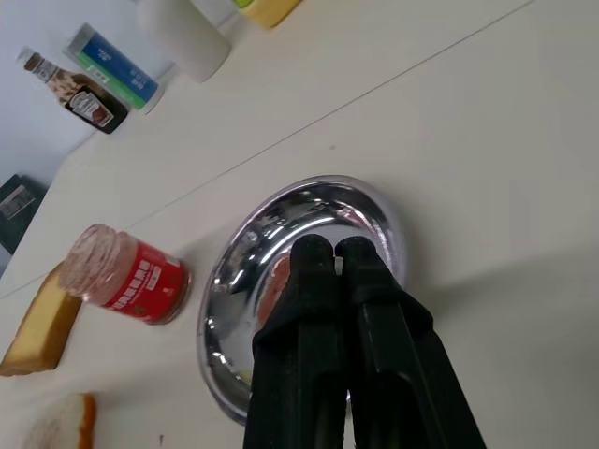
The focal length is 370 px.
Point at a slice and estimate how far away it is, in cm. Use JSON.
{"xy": [36, 348], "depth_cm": 40.3}
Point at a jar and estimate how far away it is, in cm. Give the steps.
Pixel: (113, 270)
Edge pixels: (68, 253), (184, 295)
Span in pixels = √((184 - 68)² + (295 - 253)²) = 123 px
Actual span ≈ 9.3 cm
Depth = focal length × actual span / span in pixels = 370 × 9.3 / 123 = 28.0 cm
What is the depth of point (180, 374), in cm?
26.3
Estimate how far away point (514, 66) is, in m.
0.21
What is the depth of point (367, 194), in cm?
19.7
